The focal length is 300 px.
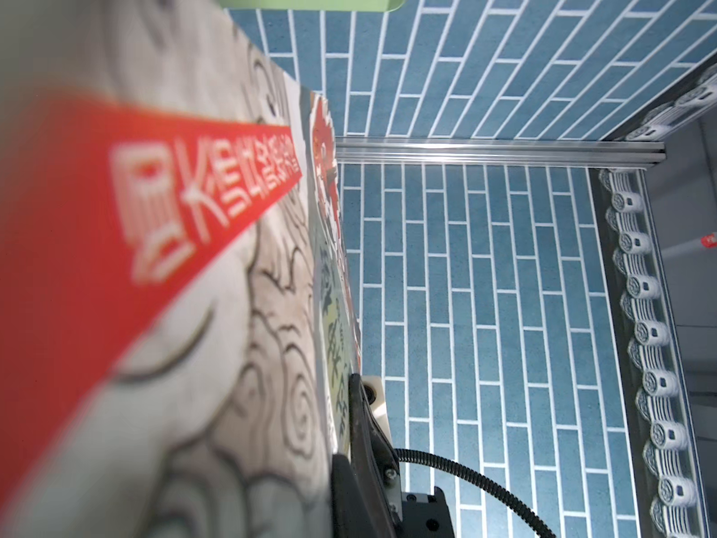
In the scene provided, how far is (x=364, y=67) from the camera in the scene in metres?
0.479

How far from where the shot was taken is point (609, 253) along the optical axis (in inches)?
24.95

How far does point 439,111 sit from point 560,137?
0.255m

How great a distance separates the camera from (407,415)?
0.521 meters

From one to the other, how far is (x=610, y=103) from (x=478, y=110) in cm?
20.6

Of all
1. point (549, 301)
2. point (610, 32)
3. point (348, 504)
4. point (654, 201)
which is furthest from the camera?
point (654, 201)

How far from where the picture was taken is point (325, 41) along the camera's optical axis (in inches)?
17.26

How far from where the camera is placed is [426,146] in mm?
631

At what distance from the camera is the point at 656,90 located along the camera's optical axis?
547 millimetres

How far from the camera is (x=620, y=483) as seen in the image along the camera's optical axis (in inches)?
20.89

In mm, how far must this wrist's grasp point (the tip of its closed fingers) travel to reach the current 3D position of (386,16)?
485

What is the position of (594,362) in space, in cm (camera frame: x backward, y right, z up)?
(-57.7, 41.2, -15.7)

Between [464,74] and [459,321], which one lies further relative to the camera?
[459,321]

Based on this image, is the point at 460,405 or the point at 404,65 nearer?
the point at 404,65

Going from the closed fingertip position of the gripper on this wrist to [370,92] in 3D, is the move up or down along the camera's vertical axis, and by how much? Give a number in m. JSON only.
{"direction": "up", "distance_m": 0.328}

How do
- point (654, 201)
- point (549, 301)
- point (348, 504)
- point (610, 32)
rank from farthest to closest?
point (654, 201), point (549, 301), point (610, 32), point (348, 504)

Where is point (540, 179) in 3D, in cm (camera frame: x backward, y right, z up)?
(-66.1, 35.7, 16.4)

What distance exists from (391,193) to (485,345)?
319 mm

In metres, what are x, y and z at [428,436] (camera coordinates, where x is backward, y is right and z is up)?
(-0.517, 0.116, -0.271)

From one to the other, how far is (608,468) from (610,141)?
1.820 ft

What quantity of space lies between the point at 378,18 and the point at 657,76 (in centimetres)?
42.9

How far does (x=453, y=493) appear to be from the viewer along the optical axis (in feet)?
1.639

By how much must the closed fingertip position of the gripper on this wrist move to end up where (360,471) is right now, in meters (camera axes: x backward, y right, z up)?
(-0.021, 0.011, -0.017)

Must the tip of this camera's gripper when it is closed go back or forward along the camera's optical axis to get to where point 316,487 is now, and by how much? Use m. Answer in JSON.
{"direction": "back", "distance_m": 0.021}

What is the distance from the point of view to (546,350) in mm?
573

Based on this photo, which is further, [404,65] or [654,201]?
[654,201]

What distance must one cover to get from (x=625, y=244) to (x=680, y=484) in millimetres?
387
